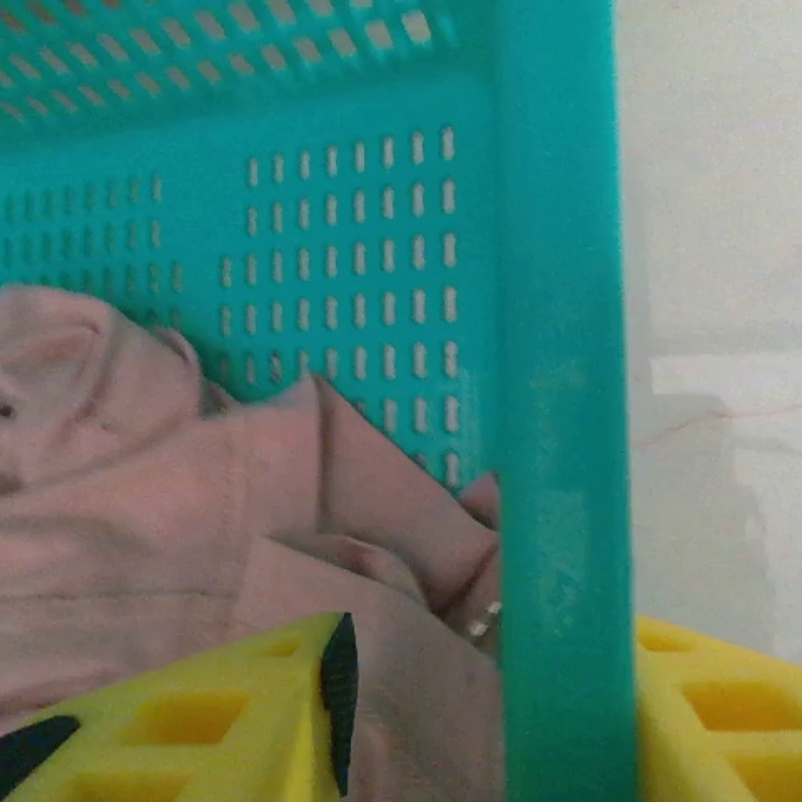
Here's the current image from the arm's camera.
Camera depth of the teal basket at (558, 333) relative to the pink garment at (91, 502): closer.
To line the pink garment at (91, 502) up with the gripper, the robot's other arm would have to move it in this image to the right.
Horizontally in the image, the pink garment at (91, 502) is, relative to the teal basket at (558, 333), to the left.
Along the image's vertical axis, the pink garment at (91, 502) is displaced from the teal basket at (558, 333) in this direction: down.
